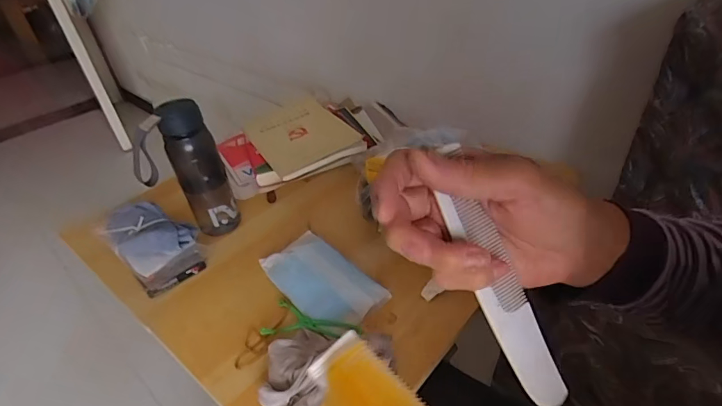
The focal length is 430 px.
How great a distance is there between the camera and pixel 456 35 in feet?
2.977

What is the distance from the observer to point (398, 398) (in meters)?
0.280

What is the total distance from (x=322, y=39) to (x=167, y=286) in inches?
27.61

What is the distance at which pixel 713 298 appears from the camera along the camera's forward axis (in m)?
0.297

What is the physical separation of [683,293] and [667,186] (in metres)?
0.402

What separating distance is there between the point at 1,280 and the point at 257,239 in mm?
1033

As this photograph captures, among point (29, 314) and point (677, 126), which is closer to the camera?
point (677, 126)

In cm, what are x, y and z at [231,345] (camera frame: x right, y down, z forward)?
(-17.0, 18.8, 57.2)

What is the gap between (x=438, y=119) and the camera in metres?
1.267

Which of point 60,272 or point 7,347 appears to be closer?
point 7,347

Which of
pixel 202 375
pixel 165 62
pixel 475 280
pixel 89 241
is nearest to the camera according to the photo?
pixel 475 280

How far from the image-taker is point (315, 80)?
1292 millimetres

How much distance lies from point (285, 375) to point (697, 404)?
54.5 centimetres

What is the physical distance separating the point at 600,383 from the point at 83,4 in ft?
7.524

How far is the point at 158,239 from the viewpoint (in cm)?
67.3

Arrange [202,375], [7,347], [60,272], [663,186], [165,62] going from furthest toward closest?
[165,62] → [60,272] → [7,347] → [663,186] → [202,375]

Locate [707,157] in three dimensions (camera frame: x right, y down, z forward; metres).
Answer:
(0.466, -0.062, 0.557)

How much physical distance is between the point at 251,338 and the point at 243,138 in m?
0.568

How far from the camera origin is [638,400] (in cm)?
57.8

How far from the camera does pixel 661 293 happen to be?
0.293 meters

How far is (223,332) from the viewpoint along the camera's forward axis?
1.945 ft

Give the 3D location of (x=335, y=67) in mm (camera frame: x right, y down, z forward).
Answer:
(-69, -367, 1170)

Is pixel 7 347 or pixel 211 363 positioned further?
pixel 7 347
